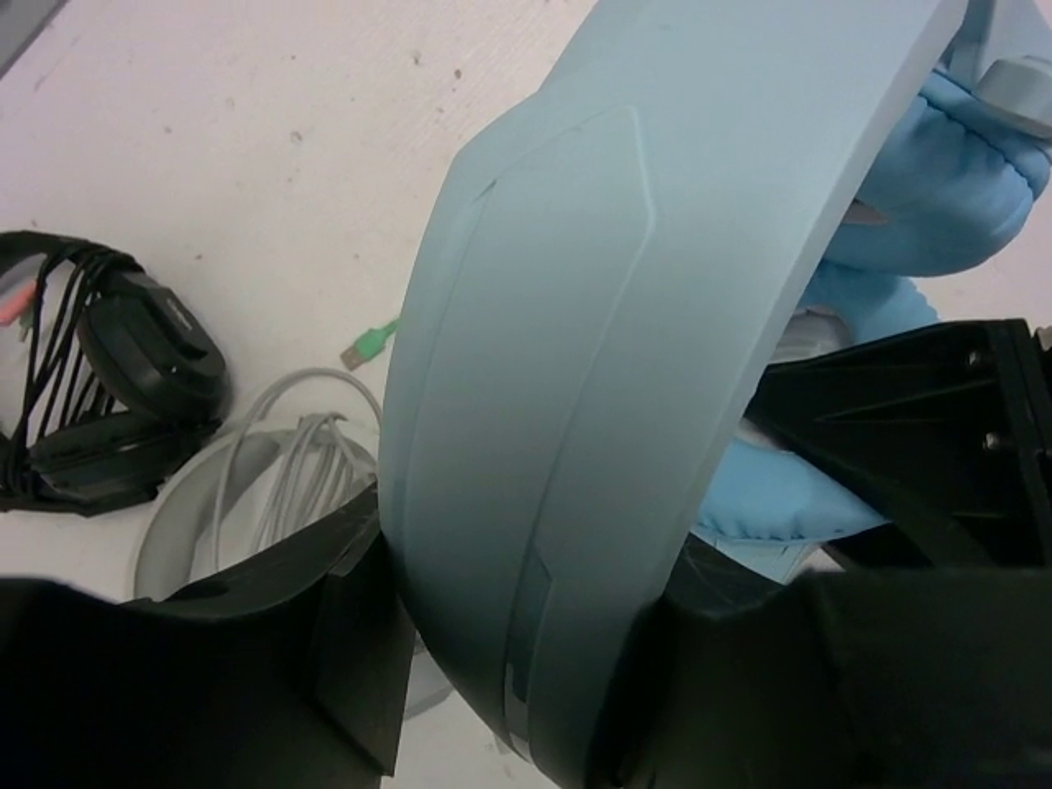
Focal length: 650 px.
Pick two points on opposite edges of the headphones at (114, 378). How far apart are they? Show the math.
True span ≈ 15.0 cm
Opposite edges: (114, 250), (114, 508)
Span in the image = 508 − 250 = 258 px
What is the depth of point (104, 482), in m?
0.352
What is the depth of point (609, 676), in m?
0.082
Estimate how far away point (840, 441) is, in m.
0.189
